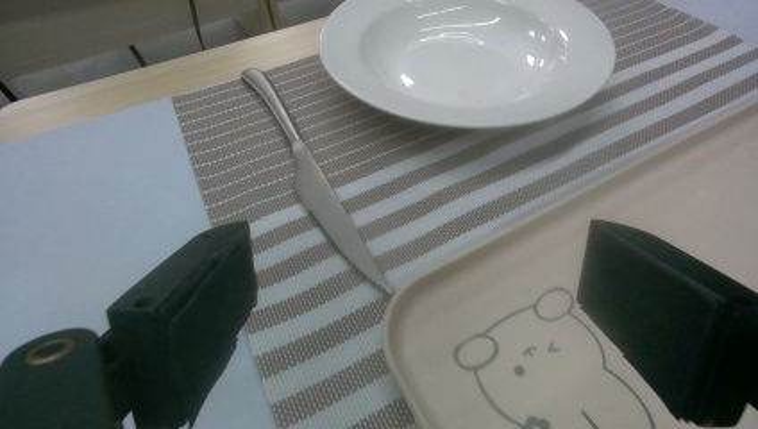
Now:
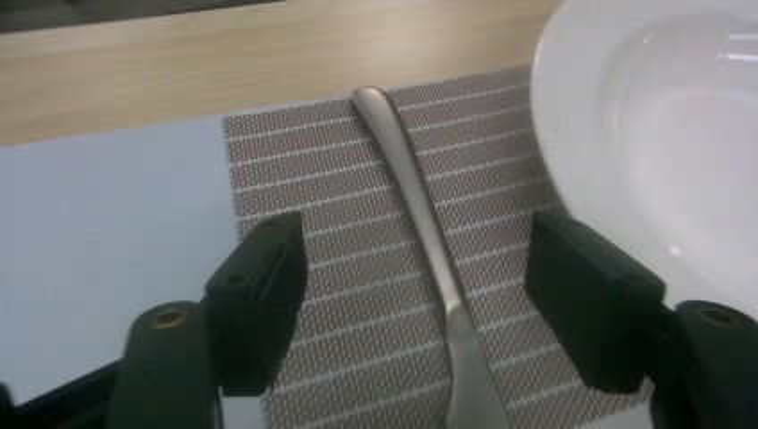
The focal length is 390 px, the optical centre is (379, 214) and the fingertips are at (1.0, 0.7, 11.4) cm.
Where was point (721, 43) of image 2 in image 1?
[420, 20]
